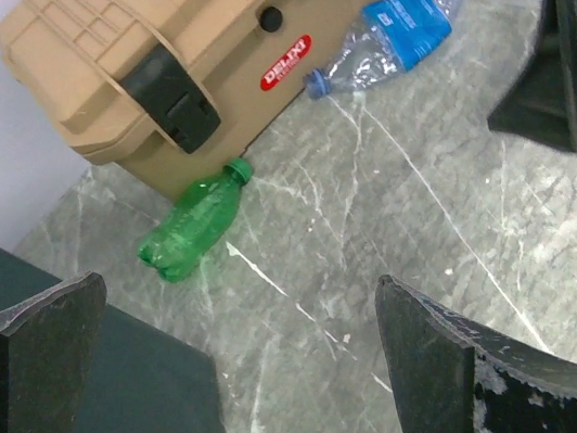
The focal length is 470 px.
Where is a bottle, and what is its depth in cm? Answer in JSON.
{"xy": [187, 234], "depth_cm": 50.5}
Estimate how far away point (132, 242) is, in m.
0.591
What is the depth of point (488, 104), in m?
0.478
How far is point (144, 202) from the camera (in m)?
0.611
